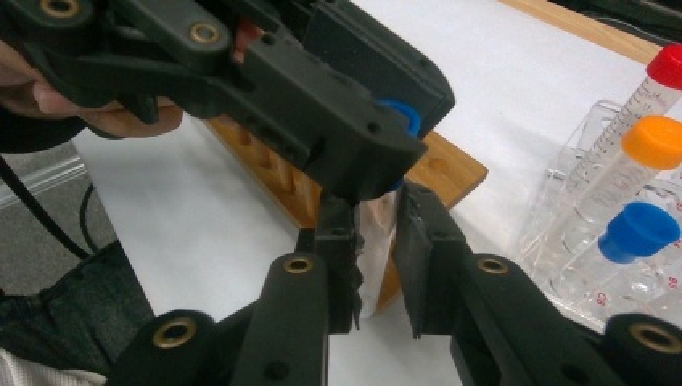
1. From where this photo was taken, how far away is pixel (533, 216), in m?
Around 0.254m.
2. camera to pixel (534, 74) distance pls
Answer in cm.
The camera is 35.8cm from pixel (534, 74).
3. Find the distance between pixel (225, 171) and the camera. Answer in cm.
The camera is 28.1cm from pixel (225, 171).
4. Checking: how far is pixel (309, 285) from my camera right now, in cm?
Looks like 7.7cm.
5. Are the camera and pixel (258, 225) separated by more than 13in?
nope
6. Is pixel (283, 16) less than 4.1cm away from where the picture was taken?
nope
